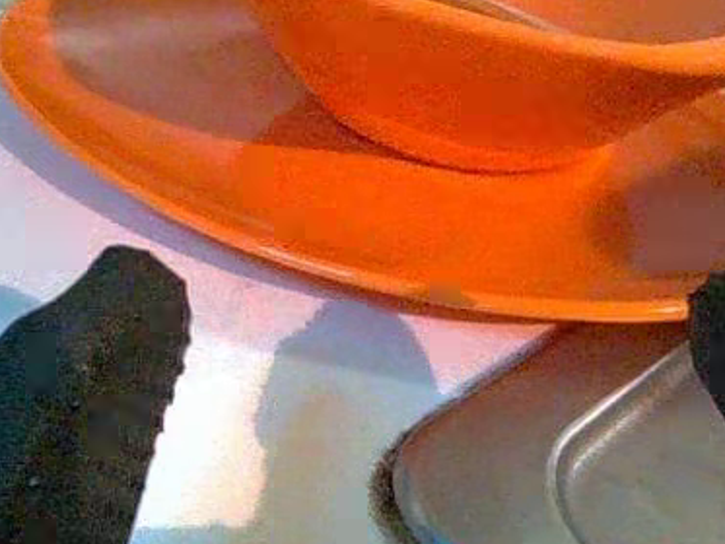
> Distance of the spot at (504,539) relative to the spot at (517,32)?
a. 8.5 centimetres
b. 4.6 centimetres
a.
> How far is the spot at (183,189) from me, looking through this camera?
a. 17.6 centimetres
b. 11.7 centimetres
a.
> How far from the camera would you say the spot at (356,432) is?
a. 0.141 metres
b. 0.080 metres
a.
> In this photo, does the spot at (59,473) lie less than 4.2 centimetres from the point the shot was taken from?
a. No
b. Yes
a.
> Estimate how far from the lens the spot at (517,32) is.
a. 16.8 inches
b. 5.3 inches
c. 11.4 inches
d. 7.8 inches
b.
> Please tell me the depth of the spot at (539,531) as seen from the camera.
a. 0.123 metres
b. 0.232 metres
a.
